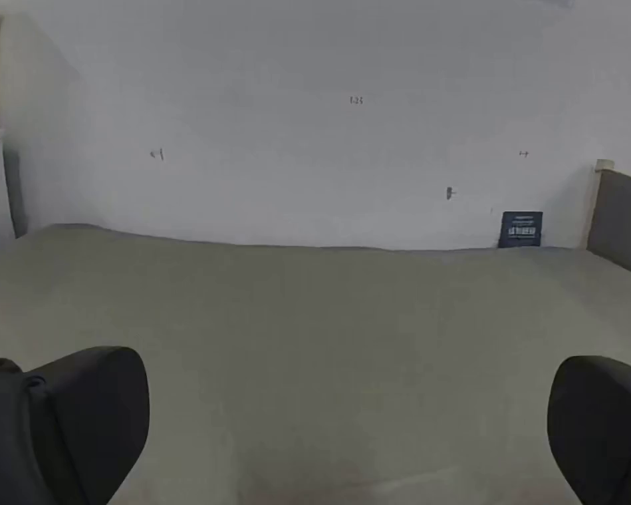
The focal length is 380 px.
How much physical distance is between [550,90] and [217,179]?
1.184 metres

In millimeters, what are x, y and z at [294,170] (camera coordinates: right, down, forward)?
(-67, -255, 1164)

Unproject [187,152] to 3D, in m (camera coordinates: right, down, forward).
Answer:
(-0.416, -0.308, 1.139)

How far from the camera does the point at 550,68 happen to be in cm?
102.3

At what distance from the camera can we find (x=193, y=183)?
3.867 ft

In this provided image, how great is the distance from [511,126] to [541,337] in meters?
0.750

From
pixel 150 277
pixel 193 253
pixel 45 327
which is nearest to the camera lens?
pixel 45 327

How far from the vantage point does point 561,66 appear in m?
1.018

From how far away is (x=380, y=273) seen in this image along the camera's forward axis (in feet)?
3.395

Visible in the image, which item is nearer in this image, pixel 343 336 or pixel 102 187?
pixel 343 336

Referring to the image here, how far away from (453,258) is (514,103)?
0.567 meters

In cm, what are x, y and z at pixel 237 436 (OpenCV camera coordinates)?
(-11.6, 27.0, 51.2)

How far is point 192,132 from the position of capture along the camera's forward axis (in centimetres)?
111.3

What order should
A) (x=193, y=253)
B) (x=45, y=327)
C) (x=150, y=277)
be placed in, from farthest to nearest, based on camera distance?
(x=193, y=253) → (x=150, y=277) → (x=45, y=327)

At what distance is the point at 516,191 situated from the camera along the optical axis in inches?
47.23

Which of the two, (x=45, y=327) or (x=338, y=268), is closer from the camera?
(x=45, y=327)

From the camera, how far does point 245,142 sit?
112.8 cm

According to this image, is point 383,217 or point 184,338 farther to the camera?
point 383,217

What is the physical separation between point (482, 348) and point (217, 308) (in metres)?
0.568

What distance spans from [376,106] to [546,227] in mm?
806

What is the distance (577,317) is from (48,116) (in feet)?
5.719

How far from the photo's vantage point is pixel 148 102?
1.074 metres

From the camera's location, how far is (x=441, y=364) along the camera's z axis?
67.3 centimetres
